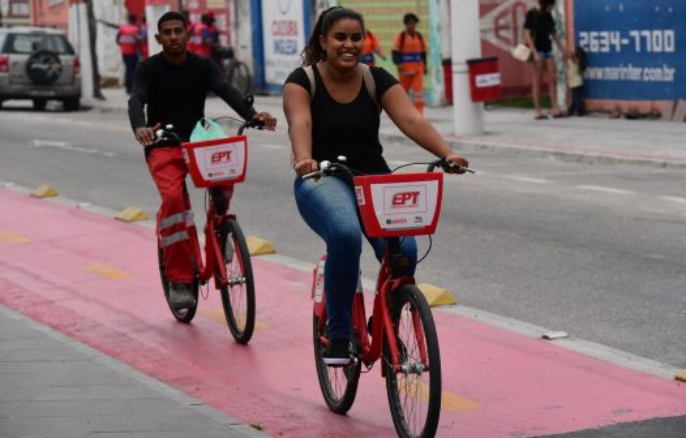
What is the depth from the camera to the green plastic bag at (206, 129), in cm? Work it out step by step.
Edge pixels: (189, 141), (228, 135)
Physical size across the line of sight ~ 21.9 cm
Size in the image = sqrt((228 - 189)**2 + (141 - 135)**2) = 39 px
Focal length ~ 1690 px
Distance from the camera = focal length * physical size / size in the image = 1690 * 21.9 / 39 = 949.0 cm
